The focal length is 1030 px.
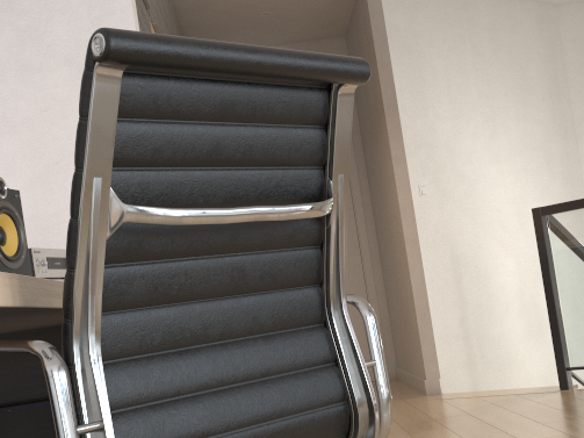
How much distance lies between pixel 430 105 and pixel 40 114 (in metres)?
3.75

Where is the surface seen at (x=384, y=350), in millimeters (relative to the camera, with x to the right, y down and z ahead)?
(718, 1014, 7895)

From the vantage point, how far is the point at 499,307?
22.7ft

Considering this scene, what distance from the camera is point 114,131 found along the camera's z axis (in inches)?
46.9

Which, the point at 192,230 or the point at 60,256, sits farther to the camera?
the point at 60,256

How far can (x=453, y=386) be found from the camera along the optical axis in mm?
6391

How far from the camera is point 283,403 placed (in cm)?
141

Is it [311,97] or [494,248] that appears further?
[494,248]

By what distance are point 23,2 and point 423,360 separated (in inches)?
149

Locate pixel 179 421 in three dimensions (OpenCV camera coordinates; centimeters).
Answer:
(-14, 25, 128)

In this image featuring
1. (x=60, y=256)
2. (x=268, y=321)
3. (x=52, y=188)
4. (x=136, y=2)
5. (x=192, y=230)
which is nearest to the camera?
(x=192, y=230)

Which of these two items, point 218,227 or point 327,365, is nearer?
point 218,227

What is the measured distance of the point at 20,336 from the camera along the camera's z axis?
2708 mm

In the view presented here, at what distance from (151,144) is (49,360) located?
0.29 metres

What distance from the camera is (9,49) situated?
134 inches

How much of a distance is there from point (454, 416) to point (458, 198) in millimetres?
2016

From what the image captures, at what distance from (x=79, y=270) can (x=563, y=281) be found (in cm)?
467

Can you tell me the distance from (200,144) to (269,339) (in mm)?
300

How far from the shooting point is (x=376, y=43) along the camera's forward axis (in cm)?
656

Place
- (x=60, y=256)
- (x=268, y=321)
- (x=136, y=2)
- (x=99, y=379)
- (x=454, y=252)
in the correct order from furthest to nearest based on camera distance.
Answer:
(x=454, y=252)
(x=136, y=2)
(x=60, y=256)
(x=268, y=321)
(x=99, y=379)

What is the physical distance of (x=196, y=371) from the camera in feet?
4.33

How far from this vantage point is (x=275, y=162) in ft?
4.64

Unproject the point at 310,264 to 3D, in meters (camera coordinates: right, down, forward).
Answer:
(0.03, 0.07, 1.49)
